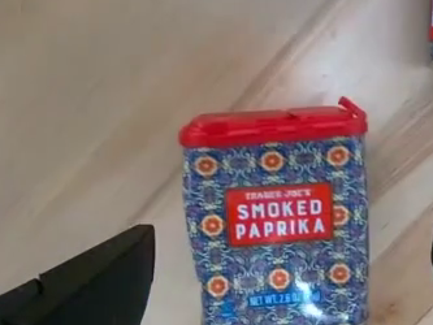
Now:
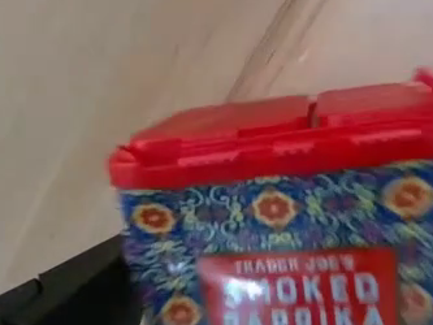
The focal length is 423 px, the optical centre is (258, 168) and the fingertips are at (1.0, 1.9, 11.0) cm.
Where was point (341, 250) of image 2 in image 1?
[303, 185]
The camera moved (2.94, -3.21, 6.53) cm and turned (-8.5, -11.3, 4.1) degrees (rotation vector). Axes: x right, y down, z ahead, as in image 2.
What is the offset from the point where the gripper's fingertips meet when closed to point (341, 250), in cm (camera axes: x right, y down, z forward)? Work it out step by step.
Same point in image 1: (303, 185)
Lens distortion: small
With the camera's turn undone = (303, 185) rotated by (8.5, 11.3, -4.1) degrees = (390, 115)
Disparity in y = 115 - 250 = -135 px
Pixels from centre = 115 - 168 = -53 px
Depth = (focal length × move down - pixels from centre × move ahead) / disparity = (423 × (-3.21) - (-53) × 6.53) / (-135) = (-1357.83 - (-346.09)) / (-135) = -1011.74 / (-135) = 7.5 cm
Right of the camera = (x - centre x) × depth / focal length = (341 - 258) × 7.5 / 423 = 1.5 cm
Down from the camera = (y - centre y) × depth / focal length = (250 - 168) × 7.5 / 423 = 1.5 cm
Offset = (right, down, depth) - fingertips = (1.5, 1.5, 7.5) - (1.0, 1.9, 11.0) = (0.5, -0.4, -3.5) cm
Is that point where the fingertips would close? maybe
